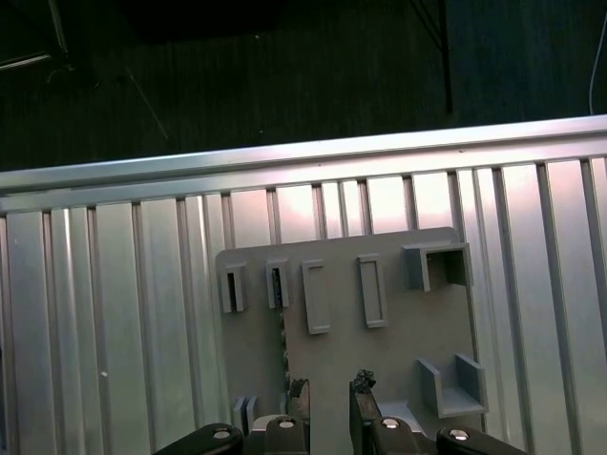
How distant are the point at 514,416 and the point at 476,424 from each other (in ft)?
0.117

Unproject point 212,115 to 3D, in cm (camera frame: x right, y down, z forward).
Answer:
(-26.7, -32.8, 111.1)

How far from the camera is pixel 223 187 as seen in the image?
12.91 inches

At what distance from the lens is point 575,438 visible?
0.320m

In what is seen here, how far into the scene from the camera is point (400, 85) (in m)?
1.124

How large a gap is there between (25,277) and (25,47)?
46.01 inches

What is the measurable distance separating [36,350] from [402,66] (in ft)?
3.712

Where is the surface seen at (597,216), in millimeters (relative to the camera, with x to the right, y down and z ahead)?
(259, -10, 330)

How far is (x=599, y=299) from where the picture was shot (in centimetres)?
32.6

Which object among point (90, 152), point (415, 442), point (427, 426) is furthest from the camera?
point (90, 152)

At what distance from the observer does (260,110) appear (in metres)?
1.113

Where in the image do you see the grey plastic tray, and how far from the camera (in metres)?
(399,341), 0.315 metres

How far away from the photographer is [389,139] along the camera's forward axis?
13.04 inches

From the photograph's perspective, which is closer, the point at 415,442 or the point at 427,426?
the point at 415,442

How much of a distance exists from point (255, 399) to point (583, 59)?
4.533 feet

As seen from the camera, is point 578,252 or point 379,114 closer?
point 578,252

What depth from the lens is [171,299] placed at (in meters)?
0.322

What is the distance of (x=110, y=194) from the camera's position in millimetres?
326
